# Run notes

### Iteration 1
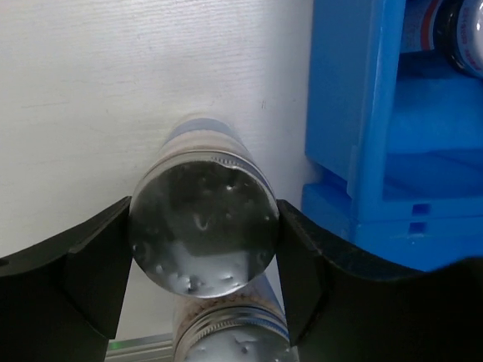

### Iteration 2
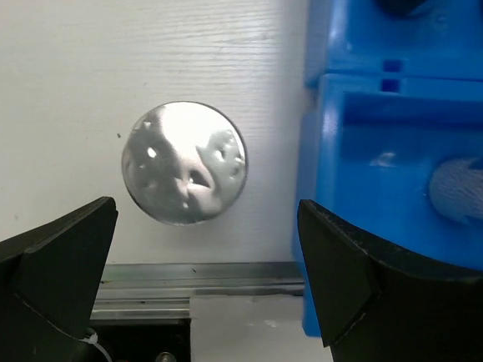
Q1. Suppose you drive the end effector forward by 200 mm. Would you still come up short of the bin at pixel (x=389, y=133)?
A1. Nope.

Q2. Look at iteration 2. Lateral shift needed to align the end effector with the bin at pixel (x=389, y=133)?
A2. Right: 157 mm.

